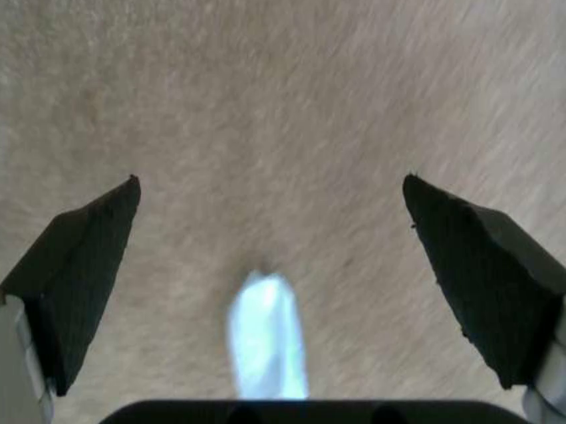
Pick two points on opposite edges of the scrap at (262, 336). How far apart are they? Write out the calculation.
Physical size: about 6.7 cm
Edge pixels: (228, 340), (302, 333)
Size in the image = sqrt((302 - 228)^2 + (340 - 333)^2) = 74 px
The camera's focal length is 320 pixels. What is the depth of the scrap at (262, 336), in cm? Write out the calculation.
Distance = focal length * physical size / size in the image = 320 * 6.7 / 74 = 29.0 cm
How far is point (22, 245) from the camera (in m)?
0.261
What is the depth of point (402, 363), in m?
0.313
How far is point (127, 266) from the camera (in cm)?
27.3
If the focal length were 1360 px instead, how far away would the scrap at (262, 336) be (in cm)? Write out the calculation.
Distance = focal length * physical size / size in the image = 1360 * 6.7 / 74 = 123.1 cm
